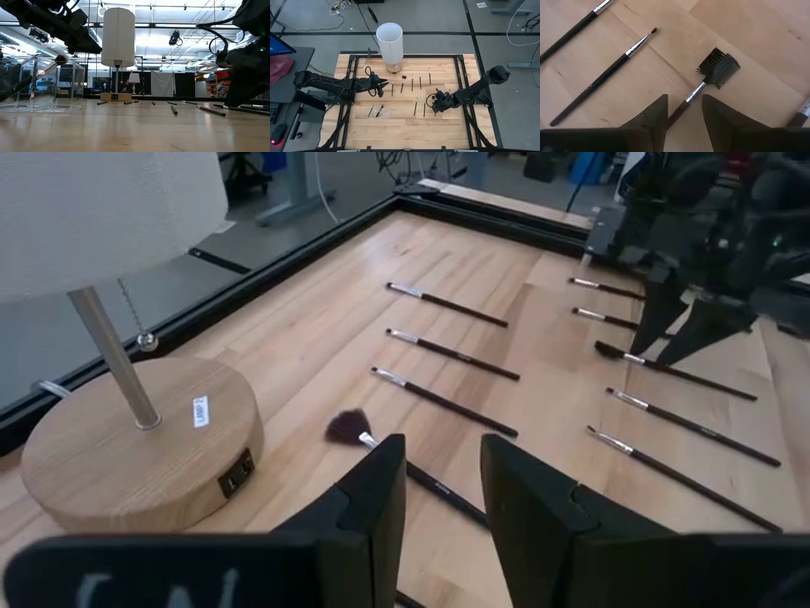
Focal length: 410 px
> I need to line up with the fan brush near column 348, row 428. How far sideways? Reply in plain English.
Roughly 0.057 m to the left.
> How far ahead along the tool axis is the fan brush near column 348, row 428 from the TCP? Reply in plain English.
About 0.193 m, forward only.
